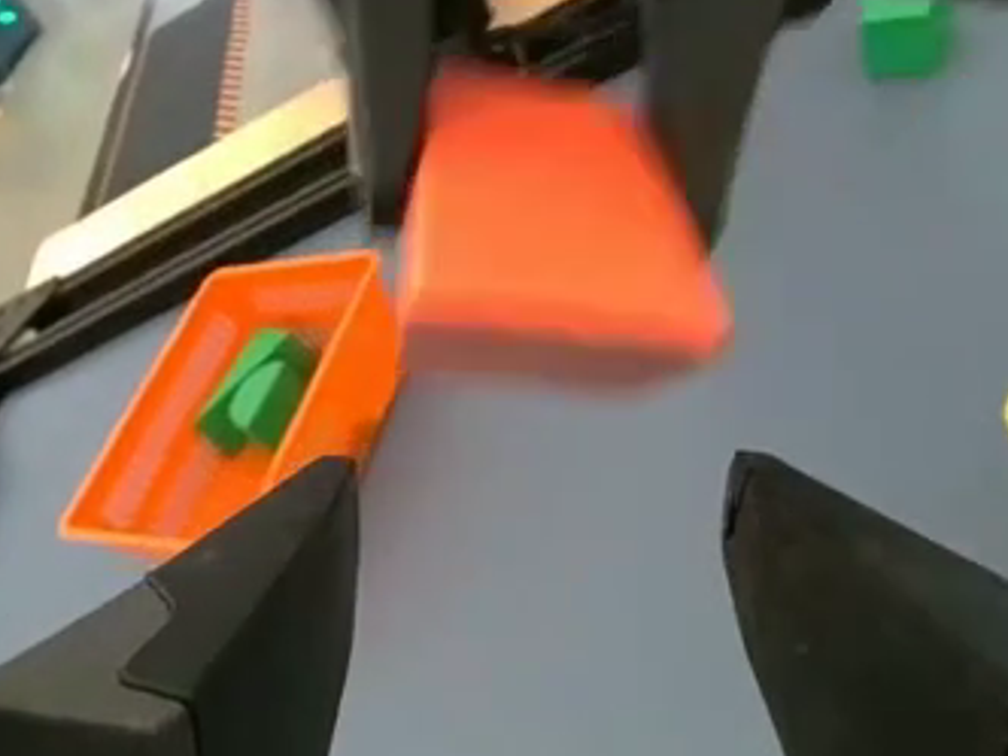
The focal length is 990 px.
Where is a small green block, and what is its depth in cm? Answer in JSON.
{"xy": [265, 405], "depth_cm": 45.3}
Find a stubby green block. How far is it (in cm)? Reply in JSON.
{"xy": [918, 40], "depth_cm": 41.4}
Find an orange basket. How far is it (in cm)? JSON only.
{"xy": [162, 490], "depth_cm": 45.7}
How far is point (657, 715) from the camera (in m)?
0.30
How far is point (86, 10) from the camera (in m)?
4.41
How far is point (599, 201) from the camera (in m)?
0.11
